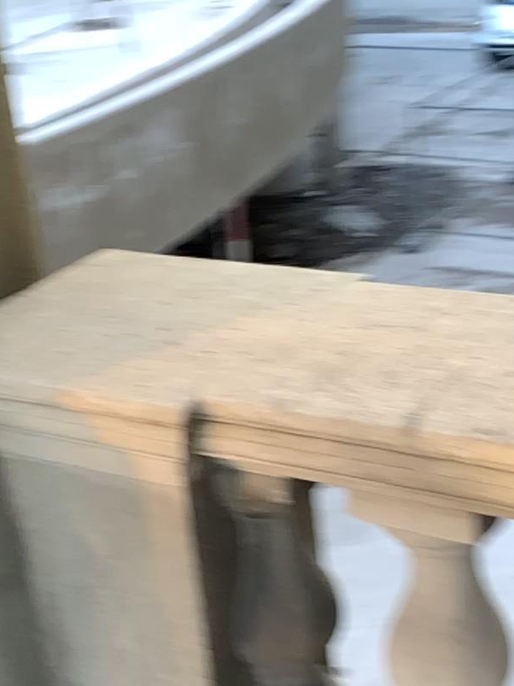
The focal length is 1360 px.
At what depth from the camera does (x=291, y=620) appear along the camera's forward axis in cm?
159

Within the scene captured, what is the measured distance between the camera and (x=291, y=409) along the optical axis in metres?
1.30

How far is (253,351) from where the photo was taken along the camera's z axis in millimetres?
1393

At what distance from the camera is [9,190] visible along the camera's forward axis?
1.75 m

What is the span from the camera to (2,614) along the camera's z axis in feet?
6.01

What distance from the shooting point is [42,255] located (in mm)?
2187

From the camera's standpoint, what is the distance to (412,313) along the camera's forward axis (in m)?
1.44

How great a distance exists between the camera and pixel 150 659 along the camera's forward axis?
1590 millimetres

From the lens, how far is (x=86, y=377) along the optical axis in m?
1.40

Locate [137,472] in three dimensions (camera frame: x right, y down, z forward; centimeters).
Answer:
(-13, 14, 147)
